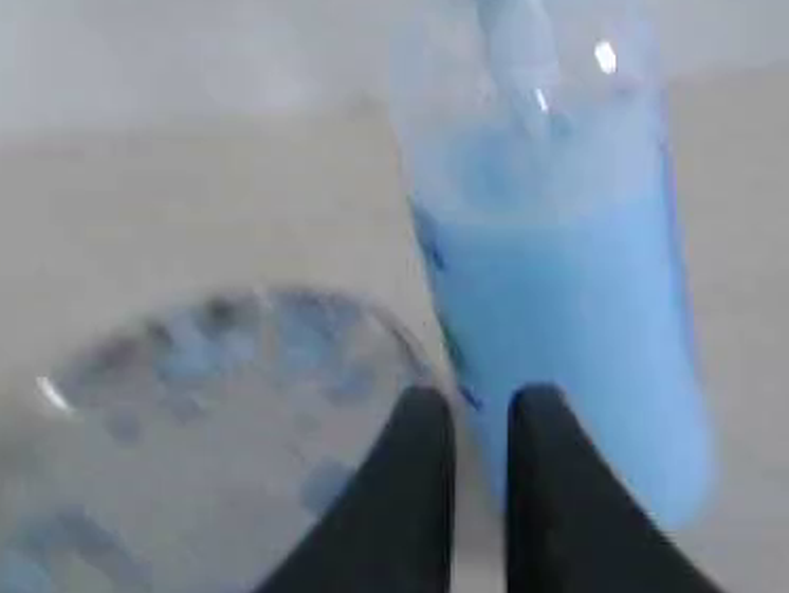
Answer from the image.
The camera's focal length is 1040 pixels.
Operator: What's the range from the camera to the bottle at (529, 128), in mm? Return JSON.
Robot: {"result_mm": 308}
Operator: Exercise: find the lateral displacement from the fingertips to the bottle at (529, 128). I need it in mm. Return JSON. Use signs: + is right.
Robot: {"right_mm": 15}
